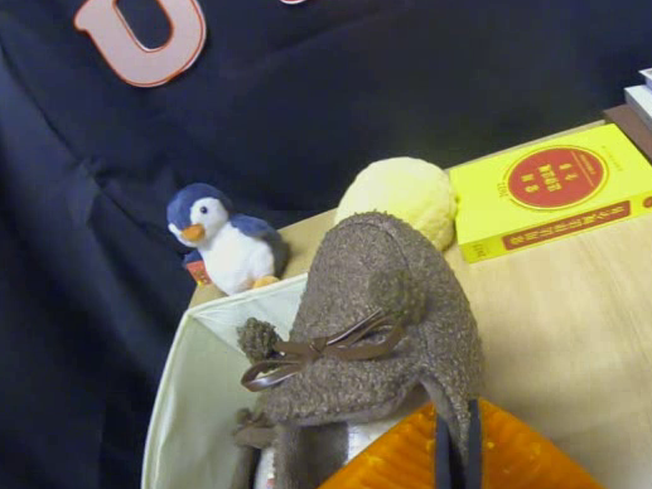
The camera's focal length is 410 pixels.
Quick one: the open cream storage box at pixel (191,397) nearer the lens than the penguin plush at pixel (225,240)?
yep
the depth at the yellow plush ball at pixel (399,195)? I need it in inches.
around 19.2 in
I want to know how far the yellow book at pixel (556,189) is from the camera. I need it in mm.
around 453 mm
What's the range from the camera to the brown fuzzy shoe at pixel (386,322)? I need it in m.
around 0.153 m
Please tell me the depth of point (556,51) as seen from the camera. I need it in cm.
around 53.6 cm
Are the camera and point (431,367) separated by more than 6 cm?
yep
